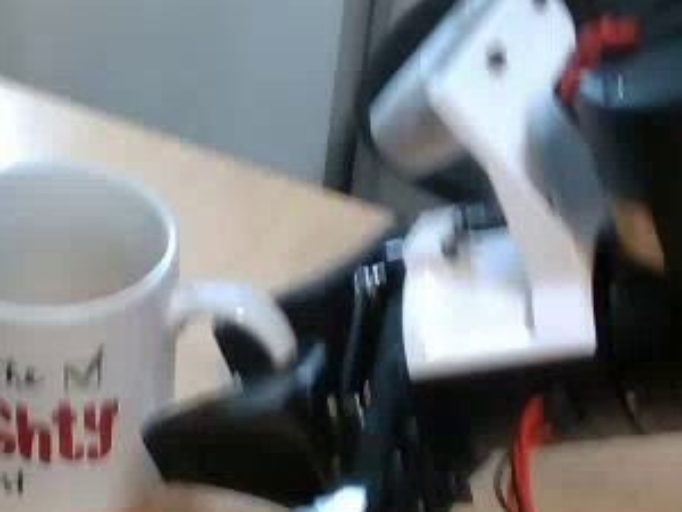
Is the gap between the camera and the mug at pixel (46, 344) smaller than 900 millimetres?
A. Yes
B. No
A
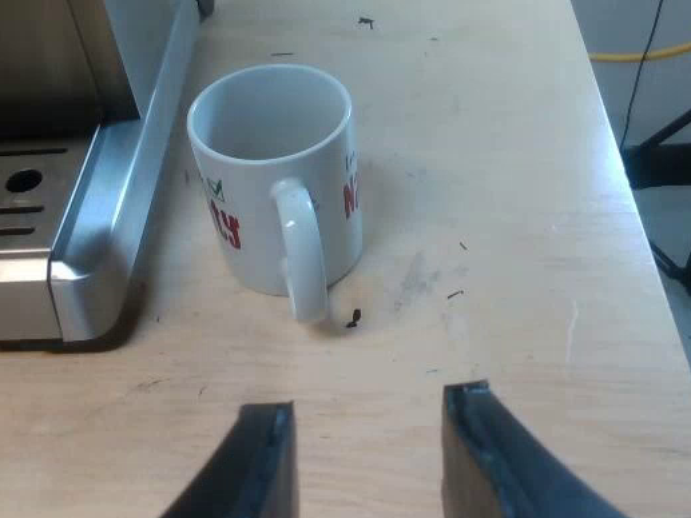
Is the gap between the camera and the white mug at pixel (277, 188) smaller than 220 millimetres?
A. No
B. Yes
A
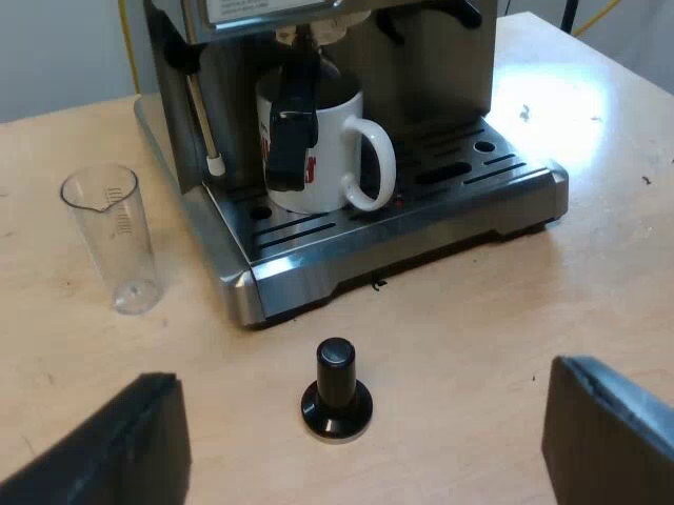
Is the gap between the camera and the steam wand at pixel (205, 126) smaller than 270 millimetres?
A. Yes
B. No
B
